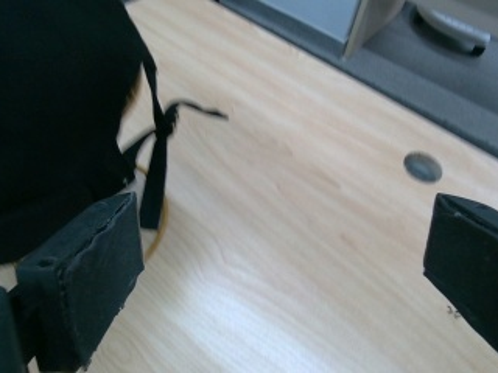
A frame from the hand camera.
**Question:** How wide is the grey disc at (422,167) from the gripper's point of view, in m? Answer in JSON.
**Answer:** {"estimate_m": 0.047}

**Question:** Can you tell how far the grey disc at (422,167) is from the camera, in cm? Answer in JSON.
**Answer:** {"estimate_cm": 43.1}

